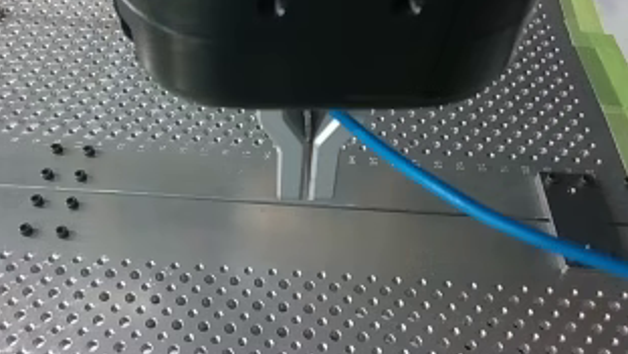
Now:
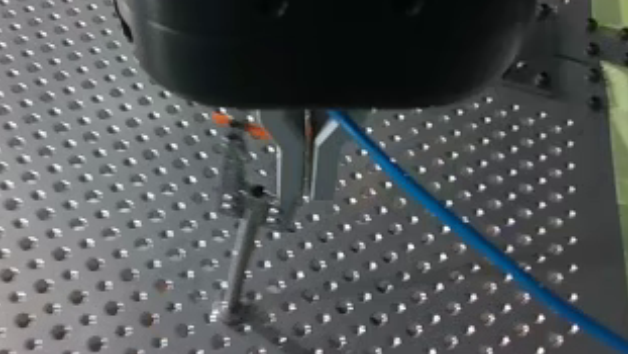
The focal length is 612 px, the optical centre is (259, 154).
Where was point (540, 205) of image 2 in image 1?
out of view
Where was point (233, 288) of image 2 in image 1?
out of view
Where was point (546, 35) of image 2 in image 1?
[596, 206]
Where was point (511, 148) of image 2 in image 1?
[612, 340]
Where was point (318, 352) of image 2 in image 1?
out of view
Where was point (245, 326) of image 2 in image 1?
out of view
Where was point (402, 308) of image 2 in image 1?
out of view
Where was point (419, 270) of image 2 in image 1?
out of view
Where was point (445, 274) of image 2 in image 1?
out of view
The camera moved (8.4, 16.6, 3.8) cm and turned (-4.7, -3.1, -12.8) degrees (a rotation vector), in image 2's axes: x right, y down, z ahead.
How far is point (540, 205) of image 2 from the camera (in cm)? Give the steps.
Match in image 1: out of view, so can't triangulate
Depth: about 40.4 cm
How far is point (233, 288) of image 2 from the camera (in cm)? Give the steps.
Match in image 1: out of view, so can't triangulate
Depth: about 30.5 cm
